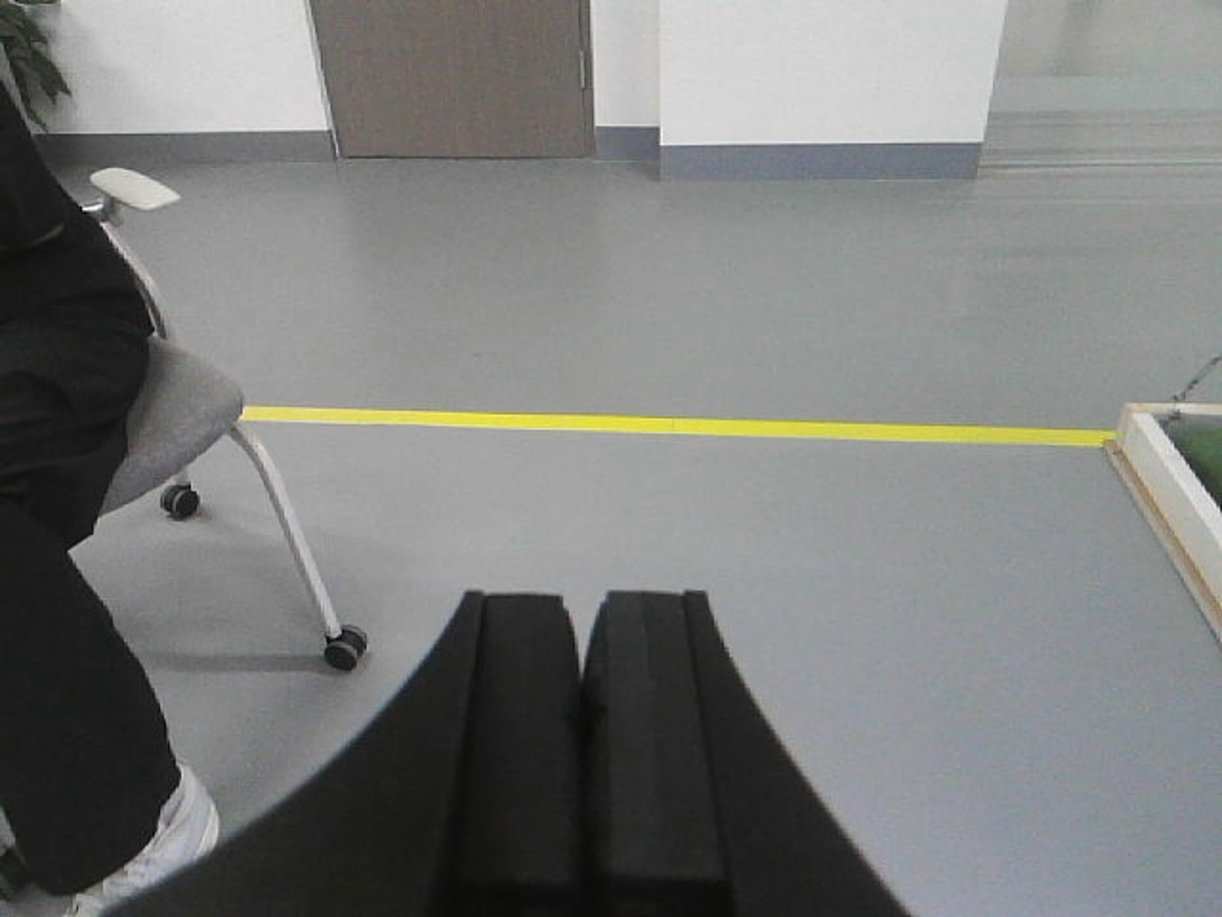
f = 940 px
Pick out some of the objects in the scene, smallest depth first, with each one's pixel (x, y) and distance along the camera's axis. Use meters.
gray office chair: [184, 405], 1.108 m
white planter box: [1169, 493], 1.468 m
brown door: [497, 79], 3.185 m

